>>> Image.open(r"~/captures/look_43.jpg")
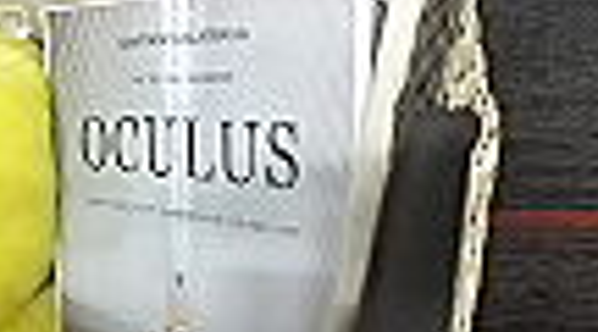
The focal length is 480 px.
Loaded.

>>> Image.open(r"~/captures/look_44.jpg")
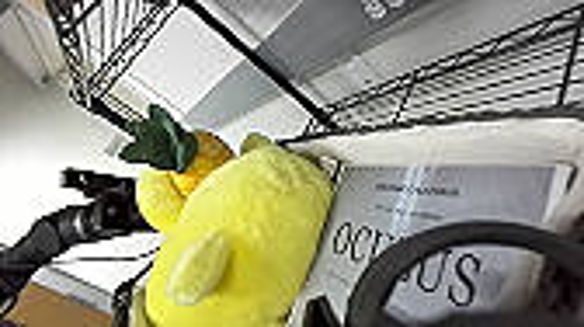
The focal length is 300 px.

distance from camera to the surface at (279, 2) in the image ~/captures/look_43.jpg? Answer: 178 mm
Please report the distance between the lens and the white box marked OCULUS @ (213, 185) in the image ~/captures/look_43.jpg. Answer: 198 mm
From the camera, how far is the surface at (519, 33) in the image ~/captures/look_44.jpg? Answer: 457 mm
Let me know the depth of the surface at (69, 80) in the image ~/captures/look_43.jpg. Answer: 233 mm
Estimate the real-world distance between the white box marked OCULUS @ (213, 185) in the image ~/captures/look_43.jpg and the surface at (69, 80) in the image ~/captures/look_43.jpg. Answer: 100 mm
